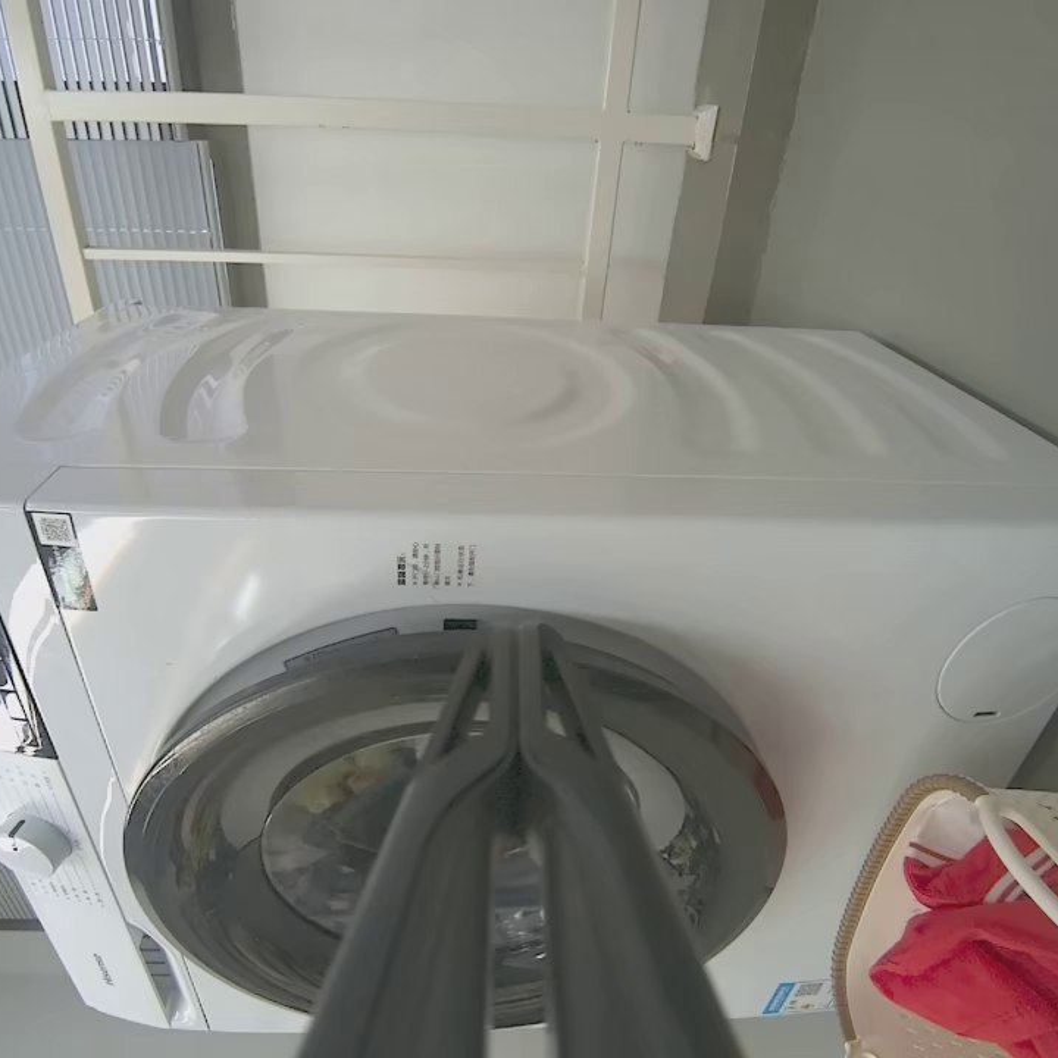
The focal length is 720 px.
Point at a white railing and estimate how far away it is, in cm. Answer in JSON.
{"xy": [609, 127], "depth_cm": 97.0}
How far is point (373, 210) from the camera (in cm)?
105.2
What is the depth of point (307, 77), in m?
0.978
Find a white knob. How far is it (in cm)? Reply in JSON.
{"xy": [28, 842], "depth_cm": 51.2}
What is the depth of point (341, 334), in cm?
64.5
